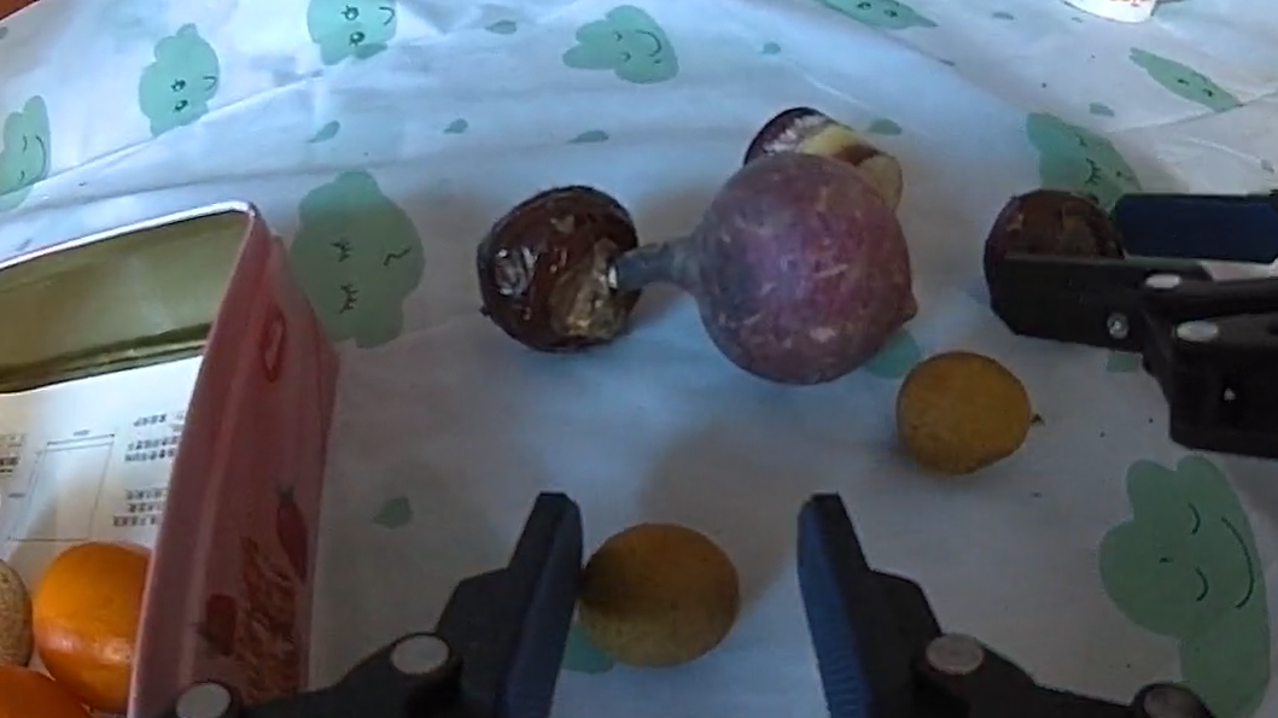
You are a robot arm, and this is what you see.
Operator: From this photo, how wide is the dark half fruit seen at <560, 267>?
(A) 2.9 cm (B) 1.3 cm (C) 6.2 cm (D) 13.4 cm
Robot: (A)
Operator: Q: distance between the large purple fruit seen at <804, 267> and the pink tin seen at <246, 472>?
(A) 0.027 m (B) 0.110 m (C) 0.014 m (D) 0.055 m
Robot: (B)
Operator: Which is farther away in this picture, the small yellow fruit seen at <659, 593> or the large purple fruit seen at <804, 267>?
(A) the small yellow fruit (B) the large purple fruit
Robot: (B)
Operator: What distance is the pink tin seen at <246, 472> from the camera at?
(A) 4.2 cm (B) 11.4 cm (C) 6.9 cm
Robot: (B)
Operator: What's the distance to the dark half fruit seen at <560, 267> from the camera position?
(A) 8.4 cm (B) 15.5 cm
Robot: (B)
